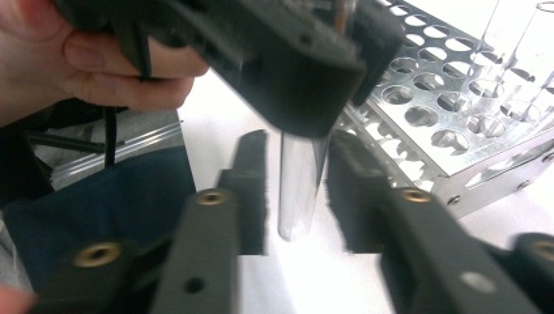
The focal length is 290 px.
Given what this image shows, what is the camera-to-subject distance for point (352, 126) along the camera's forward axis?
230mm

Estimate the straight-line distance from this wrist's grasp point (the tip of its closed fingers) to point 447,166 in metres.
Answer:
0.084

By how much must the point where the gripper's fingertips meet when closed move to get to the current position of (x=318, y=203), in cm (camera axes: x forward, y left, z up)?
(11.2, -2.4, -3.0)

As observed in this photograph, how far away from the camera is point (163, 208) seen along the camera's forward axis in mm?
295

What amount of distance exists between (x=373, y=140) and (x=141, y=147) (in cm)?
126.2

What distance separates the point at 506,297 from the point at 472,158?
0.122m

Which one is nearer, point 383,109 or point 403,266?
point 403,266

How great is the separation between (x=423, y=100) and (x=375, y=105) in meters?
0.029

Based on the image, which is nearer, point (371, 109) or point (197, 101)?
point (371, 109)

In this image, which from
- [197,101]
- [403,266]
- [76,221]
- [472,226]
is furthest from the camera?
[197,101]

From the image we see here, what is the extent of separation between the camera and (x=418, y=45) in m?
0.212

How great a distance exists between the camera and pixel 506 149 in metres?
0.145

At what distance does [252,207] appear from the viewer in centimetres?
7.4

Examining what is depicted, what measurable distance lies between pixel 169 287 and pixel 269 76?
44 millimetres

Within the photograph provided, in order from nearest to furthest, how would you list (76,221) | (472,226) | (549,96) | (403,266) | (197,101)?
(403,266)
(549,96)
(472,226)
(76,221)
(197,101)

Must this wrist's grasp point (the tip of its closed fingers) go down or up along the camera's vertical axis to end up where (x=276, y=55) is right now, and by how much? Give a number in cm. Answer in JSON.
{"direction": "up", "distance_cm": 2.7}

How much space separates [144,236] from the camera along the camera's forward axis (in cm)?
27.7

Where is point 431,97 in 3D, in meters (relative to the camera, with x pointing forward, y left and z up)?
(0.175, -0.096, 0.037)

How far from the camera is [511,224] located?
0.191 metres

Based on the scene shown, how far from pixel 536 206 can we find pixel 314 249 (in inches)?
6.18

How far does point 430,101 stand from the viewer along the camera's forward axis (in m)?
0.173

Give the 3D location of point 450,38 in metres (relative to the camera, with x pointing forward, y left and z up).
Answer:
(0.211, -0.130, 0.089)

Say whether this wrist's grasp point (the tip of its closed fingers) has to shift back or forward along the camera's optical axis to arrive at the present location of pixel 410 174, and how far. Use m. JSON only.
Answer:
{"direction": "forward", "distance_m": 0.059}

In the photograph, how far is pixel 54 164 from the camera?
4.226 ft

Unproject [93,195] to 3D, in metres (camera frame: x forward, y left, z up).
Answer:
(0.302, 0.196, -0.042)

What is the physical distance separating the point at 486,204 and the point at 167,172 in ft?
0.985
